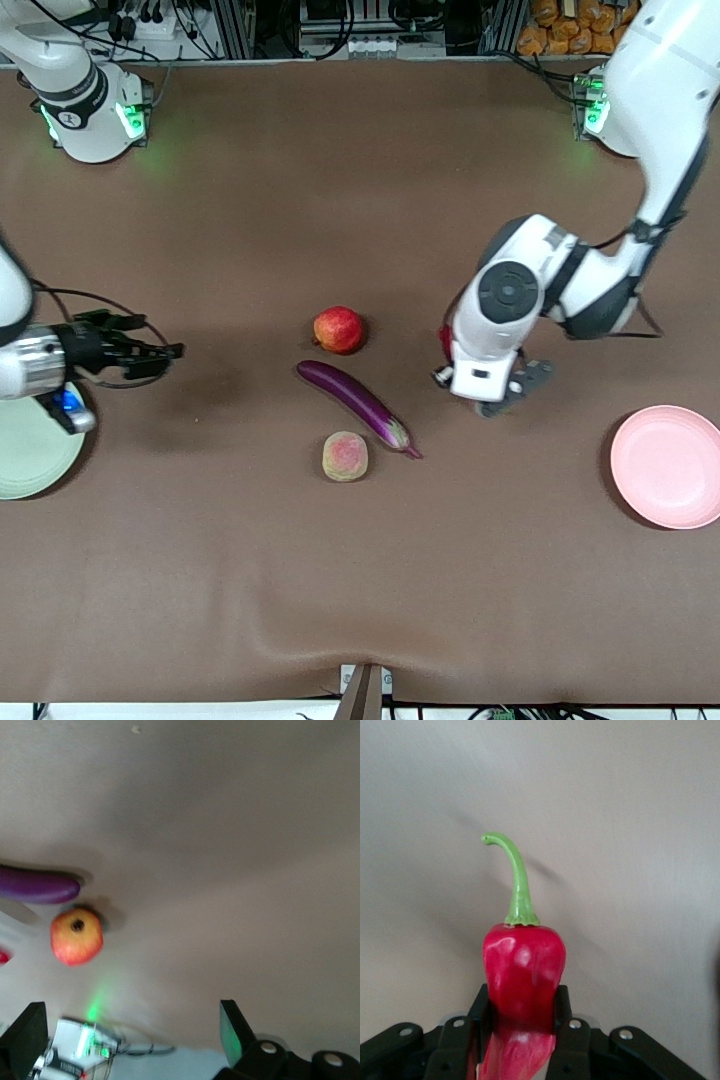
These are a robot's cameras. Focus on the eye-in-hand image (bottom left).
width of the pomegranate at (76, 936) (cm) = 6.8
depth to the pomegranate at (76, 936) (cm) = 37.7
